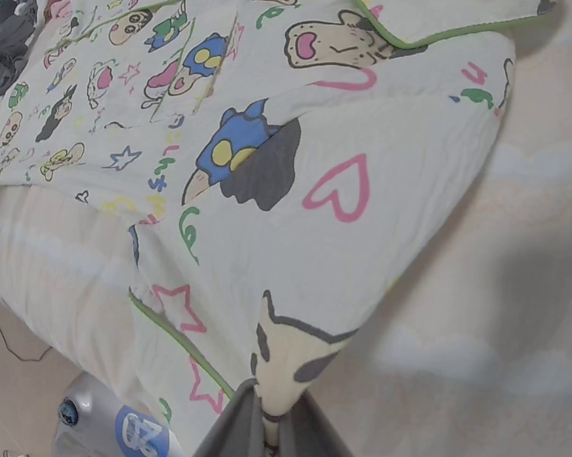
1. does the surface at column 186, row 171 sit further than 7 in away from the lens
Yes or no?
no
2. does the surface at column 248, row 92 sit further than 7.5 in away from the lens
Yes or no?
no
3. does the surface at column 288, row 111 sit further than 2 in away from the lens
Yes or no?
yes
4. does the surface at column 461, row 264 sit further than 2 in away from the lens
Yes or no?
yes
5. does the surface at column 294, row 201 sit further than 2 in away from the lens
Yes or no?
yes
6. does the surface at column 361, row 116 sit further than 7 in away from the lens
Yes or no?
no
